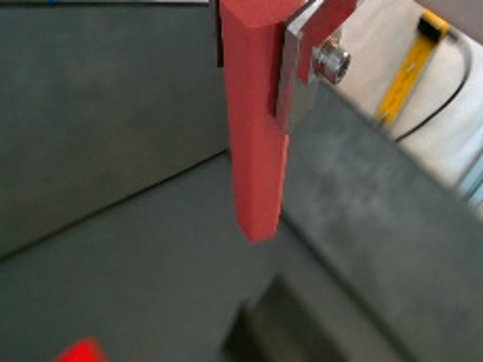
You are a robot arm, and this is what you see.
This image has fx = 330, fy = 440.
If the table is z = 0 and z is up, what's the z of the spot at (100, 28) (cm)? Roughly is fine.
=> 15
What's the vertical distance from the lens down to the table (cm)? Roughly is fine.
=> 36
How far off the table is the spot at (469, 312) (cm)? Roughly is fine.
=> 7
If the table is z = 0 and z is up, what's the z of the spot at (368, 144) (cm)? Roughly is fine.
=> 13
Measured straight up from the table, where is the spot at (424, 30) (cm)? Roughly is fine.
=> 29
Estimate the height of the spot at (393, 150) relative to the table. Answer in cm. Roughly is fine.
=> 14
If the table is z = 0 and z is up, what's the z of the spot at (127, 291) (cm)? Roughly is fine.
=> 0
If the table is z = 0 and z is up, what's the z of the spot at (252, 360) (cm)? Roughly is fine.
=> 3
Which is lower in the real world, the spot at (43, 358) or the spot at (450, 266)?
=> spot at (43, 358)
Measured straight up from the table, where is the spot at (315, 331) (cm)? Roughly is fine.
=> 3
